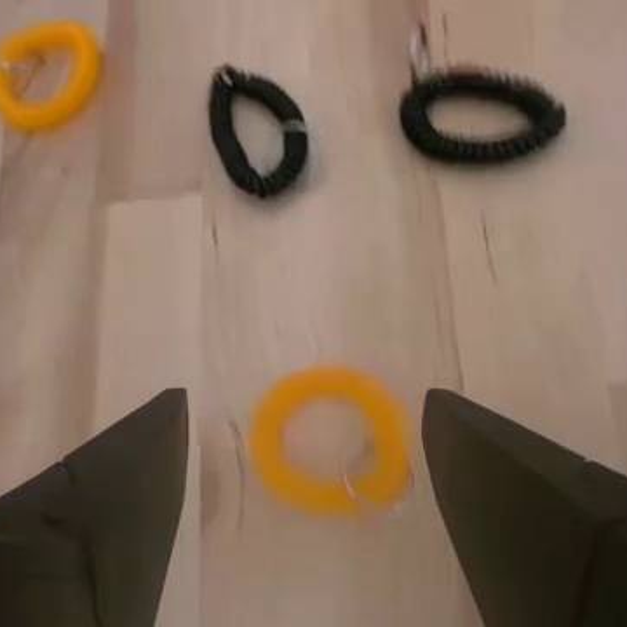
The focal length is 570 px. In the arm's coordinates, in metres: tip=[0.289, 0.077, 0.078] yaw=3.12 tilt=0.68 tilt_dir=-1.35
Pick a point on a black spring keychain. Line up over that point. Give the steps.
Black spring keychain: pixel (478, 84)
Where the gripper would land: (340, 446)
Gap right in the picture ~ 0.058 m
Gap up in the picture ~ 0.135 m
Picture right, in the arm's axes = (cos(yaw), sin(yaw)) = (cos(3.12), sin(3.12)) = (-1.000, 0.022)
Picture up, in the arm's axes = (-sin(yaw), cos(yaw)) = (-0.022, -1.000)
Move = gap right * picture right + gap up * picture up = 0.058 * (-1.000, 0.022) + 0.135 * (-0.022, -1.000) = (-0.061, -0.134) m
Goal = tip + move = (0.289, 0.077) + (-0.061, -0.134) = (0.228, -0.057) m
Distance to move = sqrt((-0.061)**2 + (-0.134)**2) = 0.147 m
Lined up already (within 0.02 m)? 0.147 >= 0.02, so no
